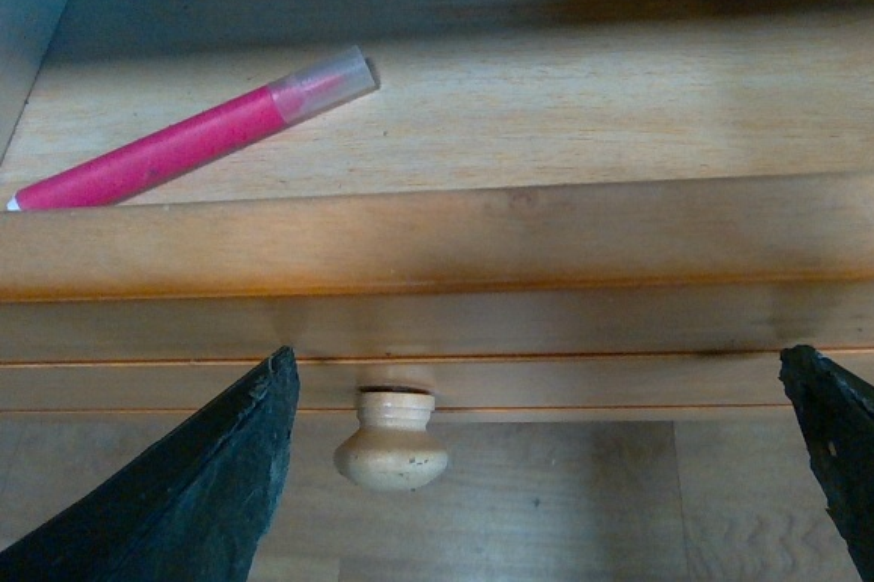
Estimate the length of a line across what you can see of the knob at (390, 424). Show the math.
Real span ≈ 2.0 cm
Edge pixels: (390, 385), (390, 490)
Span in the image = 490 - 385 = 105 px
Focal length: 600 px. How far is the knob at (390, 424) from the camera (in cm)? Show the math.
Depth = focal length · real span / span in the image = 600 · 2.0 / 105 = 11.4 cm
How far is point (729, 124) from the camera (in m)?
0.19
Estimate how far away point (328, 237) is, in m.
0.08
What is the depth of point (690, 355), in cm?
10.1
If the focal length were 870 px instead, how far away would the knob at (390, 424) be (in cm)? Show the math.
Depth = focal length · real span / span in the image = 870 · 2.0 / 105 = 16.6 cm
